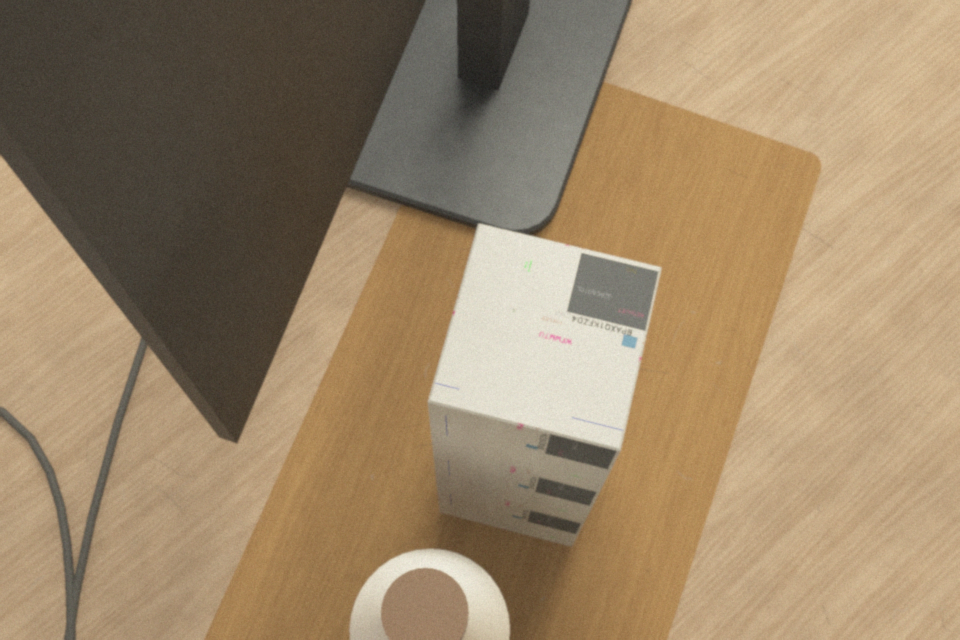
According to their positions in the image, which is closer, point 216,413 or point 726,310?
point 216,413

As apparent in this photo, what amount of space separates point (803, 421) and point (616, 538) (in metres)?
0.120

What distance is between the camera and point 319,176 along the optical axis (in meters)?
0.489

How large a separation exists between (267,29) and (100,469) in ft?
1.087

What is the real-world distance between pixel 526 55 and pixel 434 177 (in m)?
0.095

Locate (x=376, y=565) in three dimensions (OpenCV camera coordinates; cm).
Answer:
(-5.2, 12.4, 61.8)

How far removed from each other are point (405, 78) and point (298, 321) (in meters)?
0.155

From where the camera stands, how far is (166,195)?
1.118ft

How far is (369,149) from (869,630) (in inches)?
14.47

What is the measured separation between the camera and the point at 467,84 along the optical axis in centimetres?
70.1

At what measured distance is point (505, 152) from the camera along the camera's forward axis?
2.253ft

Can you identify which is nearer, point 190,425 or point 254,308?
point 254,308

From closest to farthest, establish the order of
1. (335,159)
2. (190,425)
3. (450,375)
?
(450,375)
(335,159)
(190,425)

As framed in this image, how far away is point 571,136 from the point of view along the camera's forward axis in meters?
0.690

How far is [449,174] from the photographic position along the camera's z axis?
0.682 m

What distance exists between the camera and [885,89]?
716 mm

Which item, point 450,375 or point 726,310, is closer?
point 450,375

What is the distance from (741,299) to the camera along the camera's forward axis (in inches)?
26.34

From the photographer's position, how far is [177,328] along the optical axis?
384 millimetres

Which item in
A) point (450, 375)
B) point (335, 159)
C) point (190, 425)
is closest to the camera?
point (450, 375)

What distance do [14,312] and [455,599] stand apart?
0.361 meters

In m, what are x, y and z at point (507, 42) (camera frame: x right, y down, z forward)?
(0.015, -0.153, 0.674)

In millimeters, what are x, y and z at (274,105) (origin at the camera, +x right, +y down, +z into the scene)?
(-68, -71, 406)
